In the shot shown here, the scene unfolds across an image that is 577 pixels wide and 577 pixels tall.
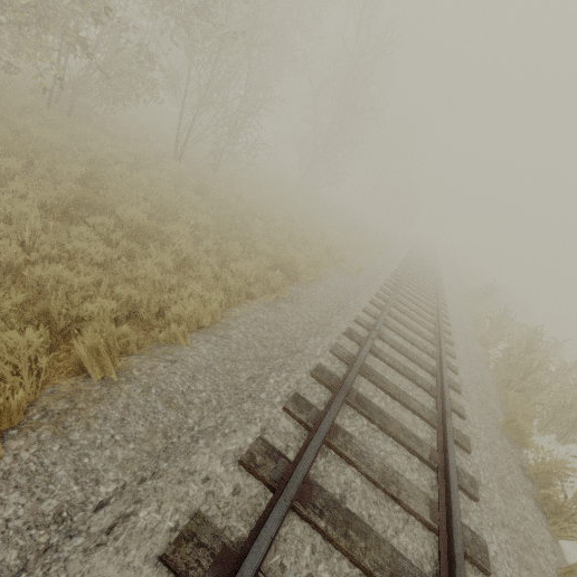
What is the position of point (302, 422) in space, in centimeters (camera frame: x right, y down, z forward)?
(15, 148, 404)

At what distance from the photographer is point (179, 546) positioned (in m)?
2.37

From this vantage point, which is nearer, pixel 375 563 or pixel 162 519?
pixel 162 519

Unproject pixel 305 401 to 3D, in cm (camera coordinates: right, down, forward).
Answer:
(20, 136, 436)

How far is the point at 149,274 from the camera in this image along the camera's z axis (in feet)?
17.1

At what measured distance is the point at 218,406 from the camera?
151 inches

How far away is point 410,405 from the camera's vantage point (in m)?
5.64

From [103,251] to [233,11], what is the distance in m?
13.6

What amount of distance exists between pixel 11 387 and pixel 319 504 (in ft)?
8.83

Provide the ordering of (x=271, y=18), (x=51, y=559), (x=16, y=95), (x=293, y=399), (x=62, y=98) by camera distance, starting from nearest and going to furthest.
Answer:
(x=51, y=559), (x=293, y=399), (x=16, y=95), (x=62, y=98), (x=271, y=18)

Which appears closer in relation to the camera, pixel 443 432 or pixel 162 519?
pixel 162 519

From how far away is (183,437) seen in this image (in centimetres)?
330

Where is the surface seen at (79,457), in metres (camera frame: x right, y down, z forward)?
(-1.57, 1.27, 2.71)

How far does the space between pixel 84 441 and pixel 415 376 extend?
554cm

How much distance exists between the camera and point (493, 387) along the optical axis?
951 centimetres

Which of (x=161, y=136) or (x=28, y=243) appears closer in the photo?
(x=28, y=243)

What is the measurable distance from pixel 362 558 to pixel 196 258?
239 inches

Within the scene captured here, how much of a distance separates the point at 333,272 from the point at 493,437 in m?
6.24

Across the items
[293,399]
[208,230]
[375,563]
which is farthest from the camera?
[208,230]

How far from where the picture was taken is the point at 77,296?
439 centimetres

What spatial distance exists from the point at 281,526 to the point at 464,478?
301cm

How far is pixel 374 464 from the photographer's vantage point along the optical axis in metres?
4.02

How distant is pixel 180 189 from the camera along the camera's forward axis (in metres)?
11.3
